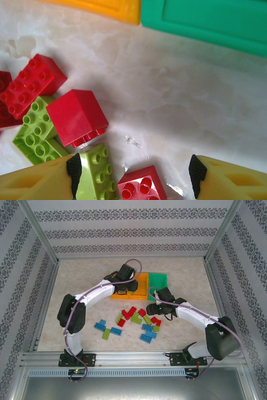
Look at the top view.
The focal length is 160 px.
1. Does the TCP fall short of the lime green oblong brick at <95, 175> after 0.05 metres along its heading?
No.
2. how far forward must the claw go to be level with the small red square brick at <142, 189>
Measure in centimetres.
About 1.9 centimetres.
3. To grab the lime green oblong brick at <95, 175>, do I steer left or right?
Left.
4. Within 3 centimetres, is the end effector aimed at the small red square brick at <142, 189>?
No.
